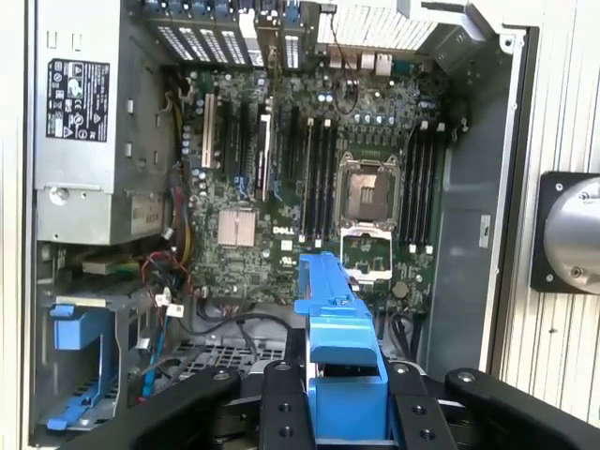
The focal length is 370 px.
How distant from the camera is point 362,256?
0.474 metres

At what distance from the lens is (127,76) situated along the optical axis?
325 millimetres

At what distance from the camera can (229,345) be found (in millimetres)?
492

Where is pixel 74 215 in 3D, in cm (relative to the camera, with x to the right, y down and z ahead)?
(-19.4, -1.3, 31.7)

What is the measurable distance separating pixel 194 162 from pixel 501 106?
33.7cm

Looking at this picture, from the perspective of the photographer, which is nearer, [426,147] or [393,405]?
[393,405]

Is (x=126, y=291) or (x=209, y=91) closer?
(x=126, y=291)

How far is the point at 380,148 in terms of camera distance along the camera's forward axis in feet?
1.513

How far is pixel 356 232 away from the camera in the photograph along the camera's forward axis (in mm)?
463

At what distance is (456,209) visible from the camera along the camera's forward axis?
0.431m

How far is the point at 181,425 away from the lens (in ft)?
0.306

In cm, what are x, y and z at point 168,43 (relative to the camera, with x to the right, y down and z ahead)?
(-14.0, -19.8, 39.1)

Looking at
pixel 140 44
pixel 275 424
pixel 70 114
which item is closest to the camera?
pixel 275 424

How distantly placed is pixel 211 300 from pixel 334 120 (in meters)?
0.276

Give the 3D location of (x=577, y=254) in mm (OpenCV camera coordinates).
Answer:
(349, 30, 460)

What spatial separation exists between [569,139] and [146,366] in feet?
1.948

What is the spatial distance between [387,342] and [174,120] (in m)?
0.397

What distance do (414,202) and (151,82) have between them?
330mm

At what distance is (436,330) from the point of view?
460 mm

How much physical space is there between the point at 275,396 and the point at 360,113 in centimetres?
41.1

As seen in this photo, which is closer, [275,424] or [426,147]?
[275,424]

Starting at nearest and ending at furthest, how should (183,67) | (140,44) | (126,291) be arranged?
(140,44) < (126,291) < (183,67)

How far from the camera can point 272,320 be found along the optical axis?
493mm
